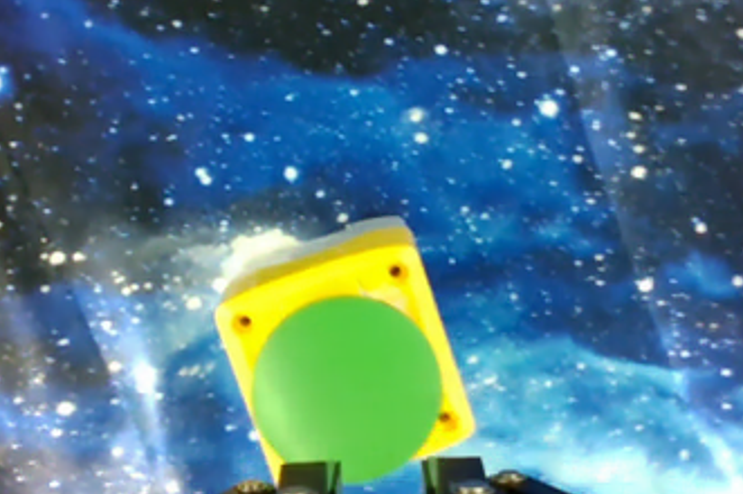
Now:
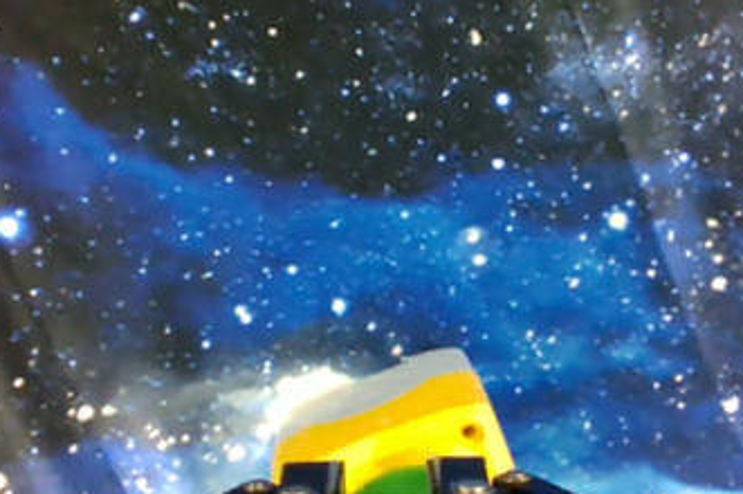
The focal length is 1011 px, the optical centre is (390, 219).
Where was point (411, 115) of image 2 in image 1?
[363, 0]
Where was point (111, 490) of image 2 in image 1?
[78, 330]
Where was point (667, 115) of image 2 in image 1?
[597, 13]
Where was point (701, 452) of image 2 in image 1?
[616, 327]
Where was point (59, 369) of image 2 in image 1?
[34, 215]
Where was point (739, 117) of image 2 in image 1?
[663, 18]
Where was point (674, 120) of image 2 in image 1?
[603, 17]
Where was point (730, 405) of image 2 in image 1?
[644, 285]
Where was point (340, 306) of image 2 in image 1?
[292, 173]
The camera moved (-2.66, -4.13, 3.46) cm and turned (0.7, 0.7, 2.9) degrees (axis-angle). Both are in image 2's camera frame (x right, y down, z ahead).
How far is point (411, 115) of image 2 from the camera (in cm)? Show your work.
Match in image 1: (363, 0)
Lens distortion: small
Without the rotation = (363, 0) rotated by (-0.7, -0.7, -2.9) degrees = (340, 15)
Parallax in y = 15 − 115 = -100 px
Pixels from centre = 15 − 219 = -204 px
Depth = (focal length × move down − pixels from centre × move ahead) ÷ parallax = (1011 × (-4.13) − (-204) × 3.46) ÷ (-100) = (-4175.43 − (-705.84)) ÷ (-100) = -3469.59 ÷ (-100) = 34.7 cm
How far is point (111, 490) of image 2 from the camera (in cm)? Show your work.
Match in image 1: (78, 330)
Lens distortion: small
Without the rotation = (78, 330) rotated by (-0.7, -0.7, -2.9) degrees = (70, 359)
Parallax in y = 359 − 490 = -131 px
Pixels from centre = 359 − 219 = 140 px
Depth = (focal length × move down − pixels from centre × move ahead) ÷ parallax = (1011 × (-4.13) − 140 × 3.46) ÷ (-131) = (-4175.43 − 484.4) ÷ (-131) = -4659.83 ÷ (-131) = 35.6 cm
